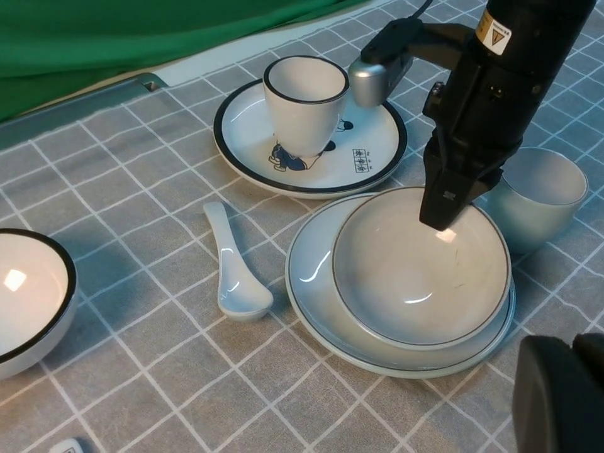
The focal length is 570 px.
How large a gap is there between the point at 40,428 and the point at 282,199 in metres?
0.258

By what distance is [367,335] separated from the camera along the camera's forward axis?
407mm

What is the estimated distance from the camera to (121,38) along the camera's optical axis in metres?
0.616

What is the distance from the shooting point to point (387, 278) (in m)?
0.454

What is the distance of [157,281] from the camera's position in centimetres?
45.4

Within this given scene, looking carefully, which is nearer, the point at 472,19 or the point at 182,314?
the point at 182,314

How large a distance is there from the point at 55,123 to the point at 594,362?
571 millimetres

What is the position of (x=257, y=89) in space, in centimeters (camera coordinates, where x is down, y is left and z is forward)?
(-14.3, 4.6, 60.0)

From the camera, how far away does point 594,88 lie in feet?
2.238

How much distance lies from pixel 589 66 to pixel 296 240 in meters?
0.503

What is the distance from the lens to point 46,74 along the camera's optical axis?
0.583 meters

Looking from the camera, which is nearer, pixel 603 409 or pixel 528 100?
pixel 603 409

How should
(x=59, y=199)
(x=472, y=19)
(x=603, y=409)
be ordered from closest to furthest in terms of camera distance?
(x=603, y=409), (x=59, y=199), (x=472, y=19)

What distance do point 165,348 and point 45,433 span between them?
0.088 meters

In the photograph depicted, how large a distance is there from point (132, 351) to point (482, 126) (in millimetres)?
284

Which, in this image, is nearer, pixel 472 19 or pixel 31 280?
pixel 31 280

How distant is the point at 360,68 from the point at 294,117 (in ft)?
0.538

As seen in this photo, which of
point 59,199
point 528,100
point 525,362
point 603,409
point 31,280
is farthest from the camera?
point 59,199

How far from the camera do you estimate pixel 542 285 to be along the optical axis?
47.0 centimetres

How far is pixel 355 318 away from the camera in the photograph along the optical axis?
40.5 centimetres

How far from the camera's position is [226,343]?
16.50 inches

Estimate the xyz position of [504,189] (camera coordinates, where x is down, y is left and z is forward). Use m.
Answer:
(-0.029, -0.161, 0.443)

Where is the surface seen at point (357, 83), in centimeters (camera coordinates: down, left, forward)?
(-8.6, -3.4, 34.2)
